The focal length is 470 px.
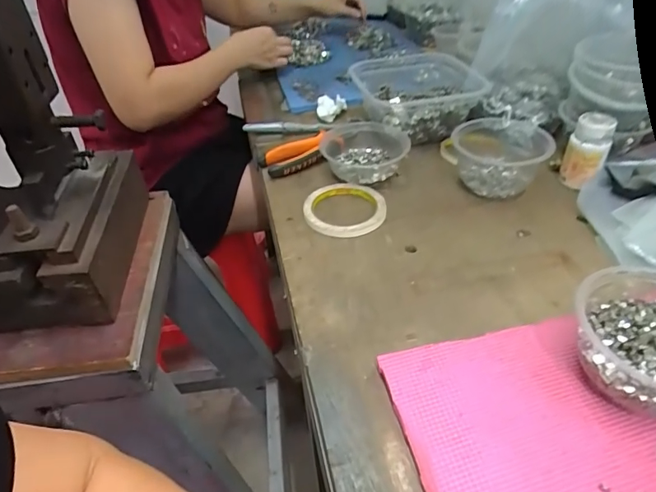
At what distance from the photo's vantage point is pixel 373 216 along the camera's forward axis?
53.2cm

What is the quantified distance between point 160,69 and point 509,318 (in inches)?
23.98

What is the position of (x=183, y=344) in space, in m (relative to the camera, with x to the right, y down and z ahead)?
(-0.361, 0.246, 1.167)

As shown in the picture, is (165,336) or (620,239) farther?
(165,336)

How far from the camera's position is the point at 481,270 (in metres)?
0.472

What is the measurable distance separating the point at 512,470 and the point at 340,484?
0.117 meters

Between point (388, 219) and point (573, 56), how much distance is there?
29.8cm

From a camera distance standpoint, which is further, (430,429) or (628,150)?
(628,150)

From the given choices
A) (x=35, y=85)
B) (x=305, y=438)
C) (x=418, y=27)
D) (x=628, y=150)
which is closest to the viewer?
(x=35, y=85)

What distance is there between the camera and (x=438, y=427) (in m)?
0.339

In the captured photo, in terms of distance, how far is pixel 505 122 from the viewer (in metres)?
0.655

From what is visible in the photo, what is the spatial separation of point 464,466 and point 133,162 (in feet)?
1.711

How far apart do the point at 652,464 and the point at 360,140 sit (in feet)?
1.599

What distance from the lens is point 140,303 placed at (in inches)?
20.07

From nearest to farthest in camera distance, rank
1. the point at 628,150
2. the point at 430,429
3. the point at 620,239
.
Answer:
1. the point at 430,429
2. the point at 620,239
3. the point at 628,150

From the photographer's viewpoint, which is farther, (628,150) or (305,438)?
(305,438)

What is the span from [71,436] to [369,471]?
0.202m

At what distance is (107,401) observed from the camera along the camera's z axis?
0.494 m

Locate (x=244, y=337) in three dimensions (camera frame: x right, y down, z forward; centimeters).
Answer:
(-15.7, 17.4, 88.1)

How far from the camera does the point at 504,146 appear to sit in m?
0.665

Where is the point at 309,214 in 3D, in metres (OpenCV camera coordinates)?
(-0.021, -0.038, 0.552)

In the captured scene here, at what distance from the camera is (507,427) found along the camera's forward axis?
0.337 m

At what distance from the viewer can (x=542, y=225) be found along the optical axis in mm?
526
